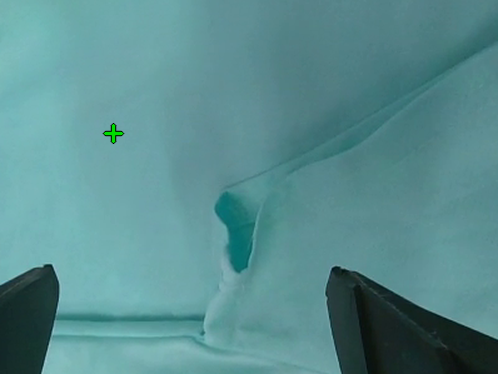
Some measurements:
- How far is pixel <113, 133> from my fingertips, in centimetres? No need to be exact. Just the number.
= 10
